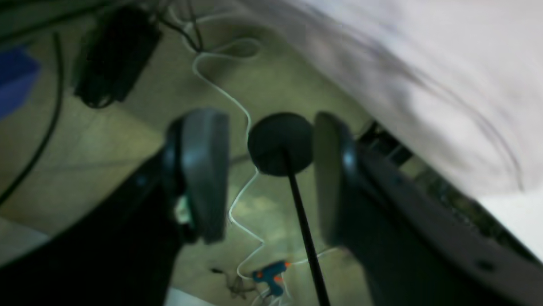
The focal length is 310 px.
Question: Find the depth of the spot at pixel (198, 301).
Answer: Depth: 52.4 in.

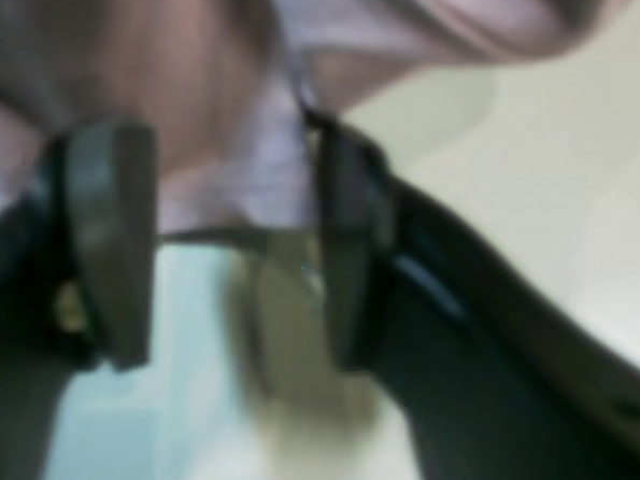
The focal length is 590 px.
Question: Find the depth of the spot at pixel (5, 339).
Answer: Depth: 2.8 in.

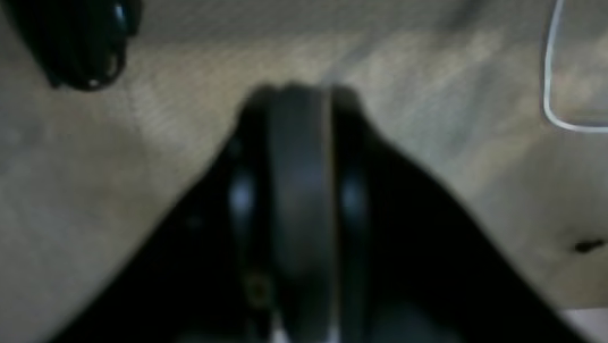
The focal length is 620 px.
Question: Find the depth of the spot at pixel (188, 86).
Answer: Depth: 28.5 in.

